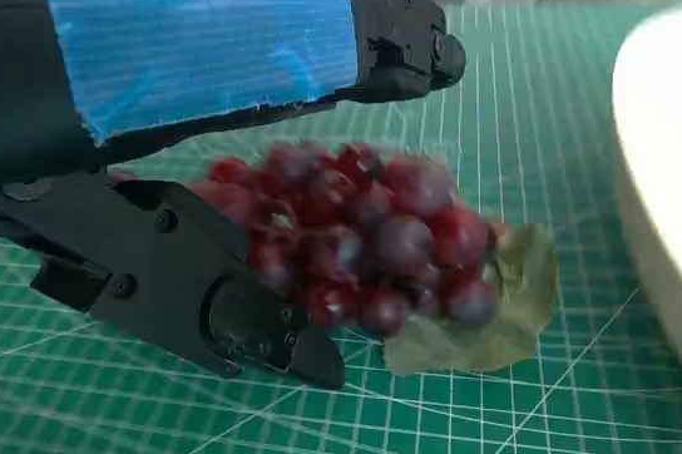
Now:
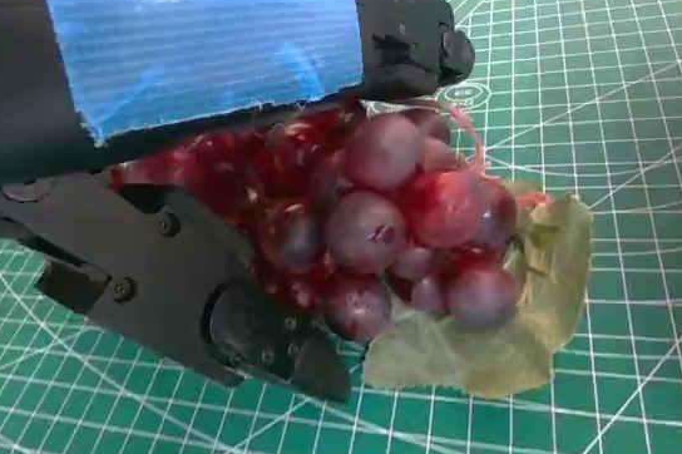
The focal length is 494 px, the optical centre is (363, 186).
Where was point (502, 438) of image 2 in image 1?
[475, 401]
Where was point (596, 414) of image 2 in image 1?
[541, 384]
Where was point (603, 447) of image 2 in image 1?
[546, 406]
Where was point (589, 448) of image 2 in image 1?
[537, 407]
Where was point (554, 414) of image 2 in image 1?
[512, 385]
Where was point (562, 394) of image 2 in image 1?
[519, 371]
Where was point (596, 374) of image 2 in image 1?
[541, 358]
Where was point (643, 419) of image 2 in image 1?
[573, 387]
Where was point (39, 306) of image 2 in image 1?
hidden
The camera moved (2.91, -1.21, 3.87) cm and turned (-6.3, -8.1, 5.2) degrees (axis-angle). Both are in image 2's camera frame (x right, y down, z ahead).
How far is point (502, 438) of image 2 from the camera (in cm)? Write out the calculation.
In image 1: (475, 401)
Lens distortion: small
Without the rotation = (475, 401) rotated by (6.3, 8.1, -5.2) degrees = (562, 333)
Shift in y = 333 - 438 = -105 px
Pixels from centre = 333 - 186 = 147 px
Depth = (focal length * move down - pixels from centre * move ahead) / shift = (494 * (-1.21) - 147 * 3.87) / (-105) = (-597.74 - 568.89) / (-105) = -1166.63 / (-105) = 11.1 cm
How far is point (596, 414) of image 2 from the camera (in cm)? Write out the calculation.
In image 1: (541, 384)
Lens distortion: small
Without the rotation = (541, 384) rotated by (6.3, 8.1, -5.2) degrees = (632, 314)
Shift in y = 314 - 414 = -100 px
Pixels from centre = 314 - 186 = 128 px
Depth = (focal length * move down - pixels from centre * move ahead) / shift = (494 * (-1.21) - 128 * 3.87) / (-100) = (-597.74 - 495.36) / (-100) = -1093.1 / (-100) = 10.9 cm
